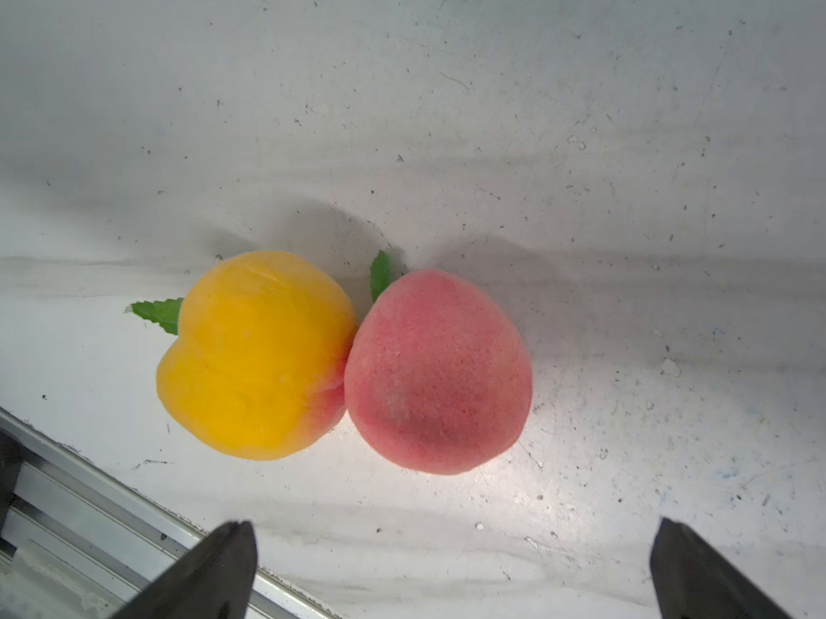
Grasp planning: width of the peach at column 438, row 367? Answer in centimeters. About 6.9 centimeters
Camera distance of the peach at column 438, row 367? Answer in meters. About 0.140 meters
